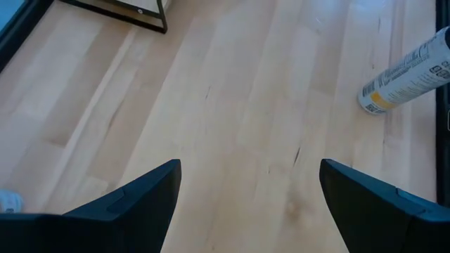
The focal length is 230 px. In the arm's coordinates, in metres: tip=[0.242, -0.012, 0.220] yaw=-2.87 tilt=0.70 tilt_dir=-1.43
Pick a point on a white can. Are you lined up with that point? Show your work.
White can: pixel (419, 74)
Spot straight below the gripper: (216, 196)
Gap right in the image ≈ 0.242 m
Gap up in the image ≈ 0.140 m
Image right, in the arm's axes = (cos(yaw), sin(yaw)) = (cos(-2.87), sin(-2.87)) = (-0.963, -0.268)
Image up, in the arm's axes = (-sin(yaw), cos(yaw)) = (0.268, -0.963)
Move = gap right × image right + gap up × image up = 0.242 × (-0.963, -0.268) + 0.140 × (0.268, -0.963) = (-0.196, -0.200) m
Target = tip + move = (0.242, -0.012) + (-0.196, -0.200) = (0.046, -0.212) m
Distance to move = √((-0.196)² + (-0.200)²) = 0.280 m
Lined up (within 0.02 m)? 0.280 ≥ 0.02, so no
